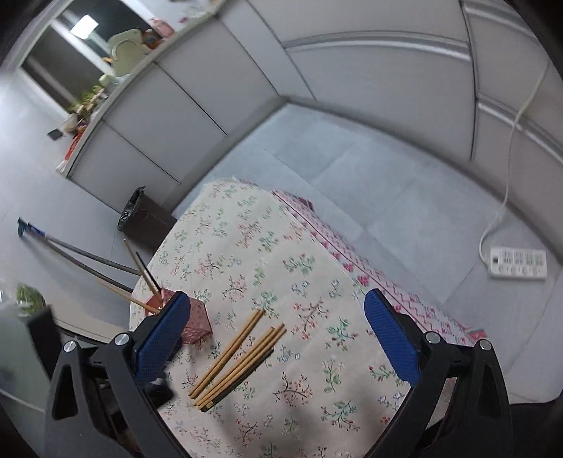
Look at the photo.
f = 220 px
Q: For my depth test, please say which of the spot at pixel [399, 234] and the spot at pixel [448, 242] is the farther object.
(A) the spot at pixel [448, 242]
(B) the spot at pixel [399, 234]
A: (B)
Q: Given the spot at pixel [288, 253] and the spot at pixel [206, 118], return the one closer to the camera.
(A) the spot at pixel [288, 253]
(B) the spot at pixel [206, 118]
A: (A)
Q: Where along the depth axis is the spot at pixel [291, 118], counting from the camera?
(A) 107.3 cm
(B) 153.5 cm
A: (A)
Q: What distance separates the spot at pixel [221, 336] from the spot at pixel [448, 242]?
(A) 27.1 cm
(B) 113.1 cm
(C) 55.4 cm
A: (C)
